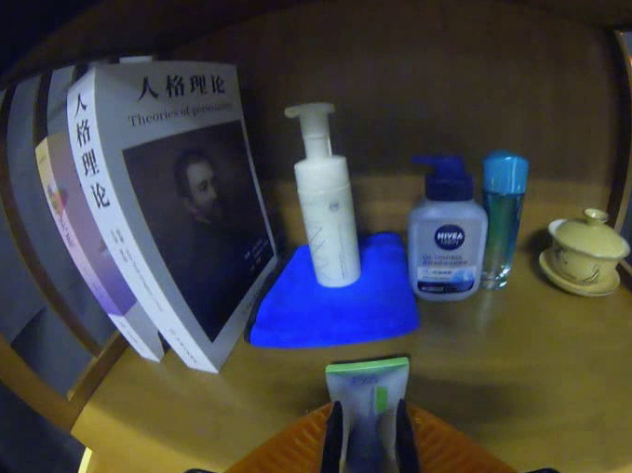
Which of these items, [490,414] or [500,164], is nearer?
[490,414]

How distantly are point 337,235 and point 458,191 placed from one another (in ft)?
0.339

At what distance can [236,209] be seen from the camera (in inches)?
10.59

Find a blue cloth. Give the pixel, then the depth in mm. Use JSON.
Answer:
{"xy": [340, 308], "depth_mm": 229}

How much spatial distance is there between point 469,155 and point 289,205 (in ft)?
0.693

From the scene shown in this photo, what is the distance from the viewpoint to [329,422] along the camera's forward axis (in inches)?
4.22

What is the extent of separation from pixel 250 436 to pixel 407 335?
145 mm

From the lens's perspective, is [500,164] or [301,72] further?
[301,72]

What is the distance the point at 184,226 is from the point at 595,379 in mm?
321

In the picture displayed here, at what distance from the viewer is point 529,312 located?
0.666 ft

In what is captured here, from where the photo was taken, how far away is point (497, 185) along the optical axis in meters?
0.197

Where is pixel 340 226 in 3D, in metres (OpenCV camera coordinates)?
(0.019, -0.010, 0.248)

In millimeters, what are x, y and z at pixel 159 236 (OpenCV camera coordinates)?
(-103, -4, 182)

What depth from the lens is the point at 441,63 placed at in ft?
0.802

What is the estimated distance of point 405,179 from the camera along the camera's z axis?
1.034ft

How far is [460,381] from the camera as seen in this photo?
0.533ft

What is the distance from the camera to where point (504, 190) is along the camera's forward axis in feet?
0.645

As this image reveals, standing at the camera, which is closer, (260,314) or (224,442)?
(224,442)

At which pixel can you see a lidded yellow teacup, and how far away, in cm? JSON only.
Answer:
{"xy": [584, 252], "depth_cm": 18.1}

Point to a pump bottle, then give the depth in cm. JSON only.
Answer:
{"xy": [326, 196], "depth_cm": 23.6}
